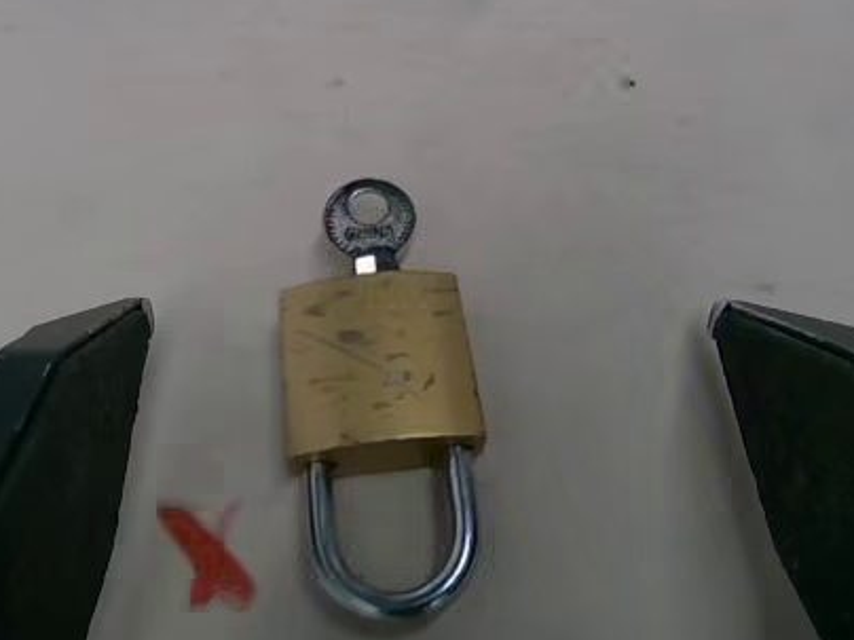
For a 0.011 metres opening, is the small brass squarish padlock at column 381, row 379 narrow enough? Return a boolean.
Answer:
false
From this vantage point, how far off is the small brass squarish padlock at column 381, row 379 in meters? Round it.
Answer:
0.09
